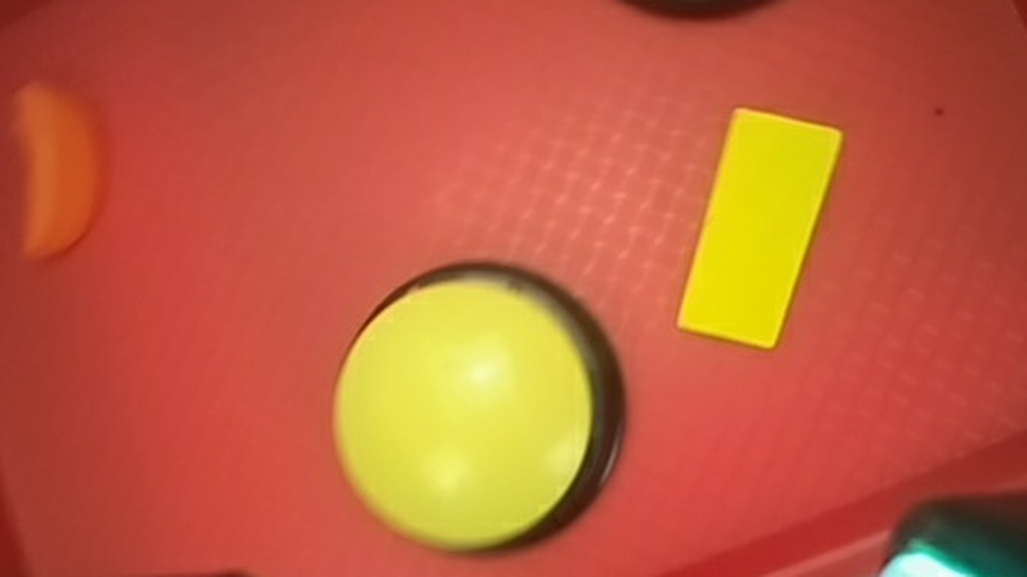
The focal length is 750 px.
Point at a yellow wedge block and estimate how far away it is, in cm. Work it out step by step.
Pixel: (778, 160)
Endpoints: (730, 339), (789, 120)
Apparent span = √((789 − 730)² + (339 − 120)²) = 227 px
True span ≈ 7.3 cm
Depth = focal length × true span / apparent span = 750 × 7.3 / 227 = 24.1 cm
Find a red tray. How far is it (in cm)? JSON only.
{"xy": [335, 28], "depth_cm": 26.8}
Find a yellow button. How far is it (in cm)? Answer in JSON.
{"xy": [471, 341], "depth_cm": 22.0}
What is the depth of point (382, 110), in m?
0.27
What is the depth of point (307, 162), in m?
0.27
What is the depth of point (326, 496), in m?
0.26
